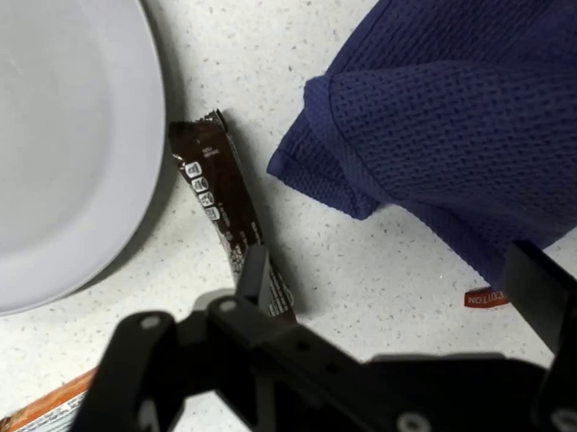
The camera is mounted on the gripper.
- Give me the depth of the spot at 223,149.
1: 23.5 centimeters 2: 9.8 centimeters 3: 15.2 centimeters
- 1
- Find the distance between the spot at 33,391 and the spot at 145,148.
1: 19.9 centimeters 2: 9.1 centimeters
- 1
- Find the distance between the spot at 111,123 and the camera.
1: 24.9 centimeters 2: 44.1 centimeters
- 1
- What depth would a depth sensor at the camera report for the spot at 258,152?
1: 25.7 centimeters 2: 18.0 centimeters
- 1
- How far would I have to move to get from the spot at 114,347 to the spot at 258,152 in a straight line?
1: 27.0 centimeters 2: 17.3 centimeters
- 2
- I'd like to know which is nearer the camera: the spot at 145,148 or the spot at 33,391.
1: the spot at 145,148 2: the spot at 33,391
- 1
